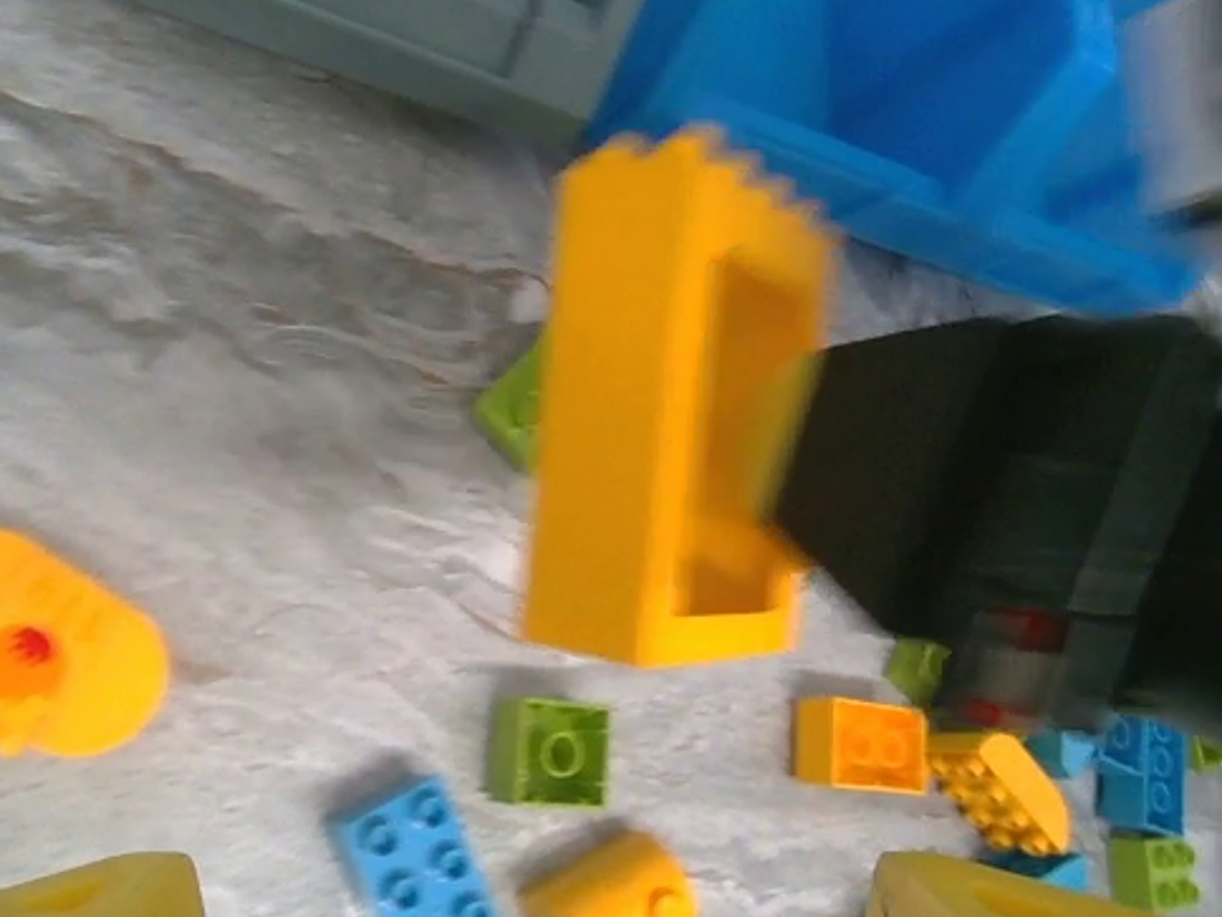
> How far do you reckon the lime green brick @ (549, 746) is from the blue bin @ (920, 71)? Report lengths in meters.
0.304
> Give me the width of the lime green brick @ (549, 746), please. Report lengths in meters.
0.035
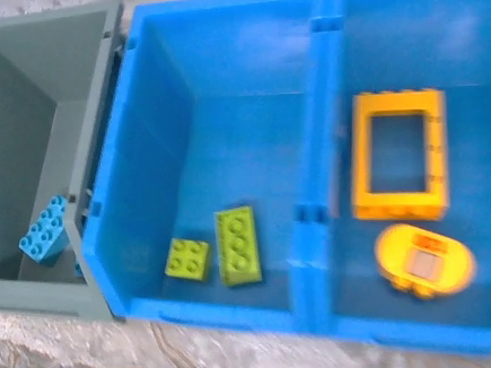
> Give me the width of the small lime green plastic brick @ (239, 265), please. Report lengths in meters.
0.032
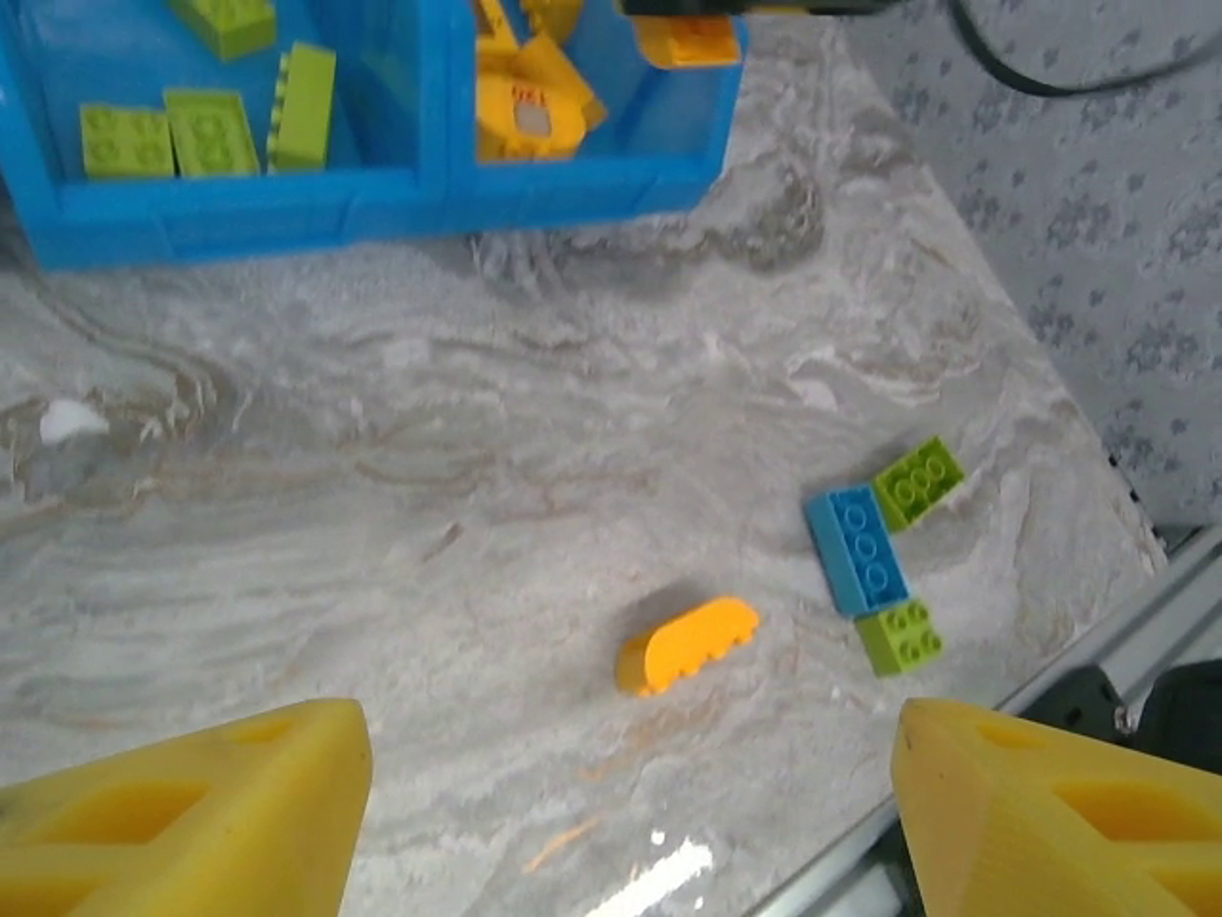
> Give me the width of the small orange arched plastic brick @ (663, 654), please. Report lengths in meters.
0.024
